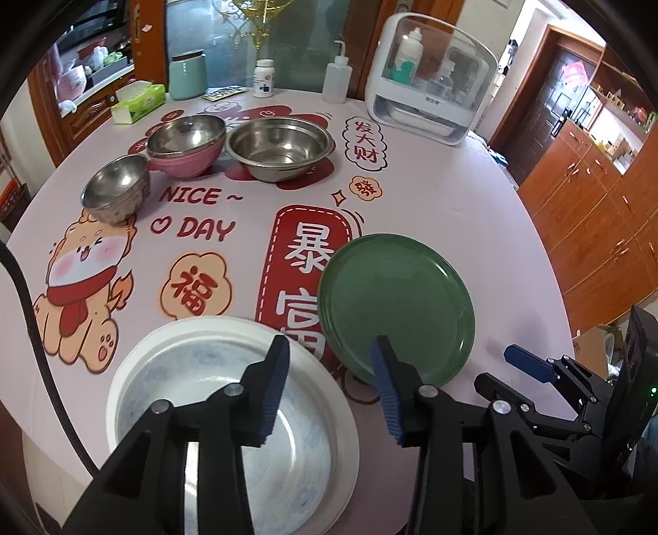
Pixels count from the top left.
What's the z-distance of the smaller pale blue-patterned plate at (x=305, y=439) from the camera? Answer: 18.1 cm.
What distance separates the green plate at (x=397, y=305) from the camera? Answer: 25.7 cm.
Give the 3D distance separating pixel (x=234, y=255) and the large steel bowl at (x=280, y=146). Answer: 21.0 cm.
The pill bottle at (x=263, y=78) nearer to the lens than pixel (x=266, y=454)? Reply YES or NO. Answer: NO.
